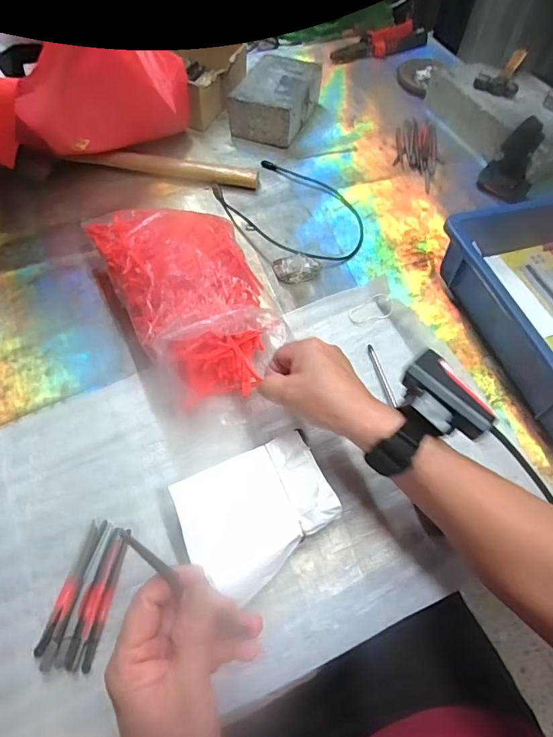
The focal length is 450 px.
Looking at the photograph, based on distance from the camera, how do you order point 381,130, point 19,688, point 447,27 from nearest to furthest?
point 19,688, point 381,130, point 447,27

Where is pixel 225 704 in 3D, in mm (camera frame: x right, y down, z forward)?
(-37, 243, 326)

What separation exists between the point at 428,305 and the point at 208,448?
12.21 inches

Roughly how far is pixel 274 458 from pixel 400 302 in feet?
0.86

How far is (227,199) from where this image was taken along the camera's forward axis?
627 millimetres

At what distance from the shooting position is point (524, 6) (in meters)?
1.39

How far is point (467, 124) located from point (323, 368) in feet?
1.99

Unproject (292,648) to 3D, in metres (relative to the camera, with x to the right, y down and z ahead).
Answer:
(0.012, 0.216, 0.348)

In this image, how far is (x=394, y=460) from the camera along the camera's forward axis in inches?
12.54

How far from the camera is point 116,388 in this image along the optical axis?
1.533 feet

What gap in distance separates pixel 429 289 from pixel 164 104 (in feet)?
1.41

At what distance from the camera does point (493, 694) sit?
1.380 feet

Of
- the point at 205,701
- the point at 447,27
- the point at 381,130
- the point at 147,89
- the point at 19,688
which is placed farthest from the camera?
the point at 447,27

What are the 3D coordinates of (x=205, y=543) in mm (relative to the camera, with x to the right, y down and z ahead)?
(-56, 137, 352)

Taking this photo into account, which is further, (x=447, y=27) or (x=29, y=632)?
(x=447, y=27)

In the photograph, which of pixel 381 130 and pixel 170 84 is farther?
pixel 381 130

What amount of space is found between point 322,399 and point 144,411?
0.20 m

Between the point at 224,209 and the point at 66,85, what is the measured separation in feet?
0.72

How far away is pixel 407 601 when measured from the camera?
362 millimetres

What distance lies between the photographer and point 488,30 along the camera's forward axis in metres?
1.53

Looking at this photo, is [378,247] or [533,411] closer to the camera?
[533,411]

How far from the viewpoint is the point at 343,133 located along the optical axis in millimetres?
734

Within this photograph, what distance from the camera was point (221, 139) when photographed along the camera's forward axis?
2.311 ft
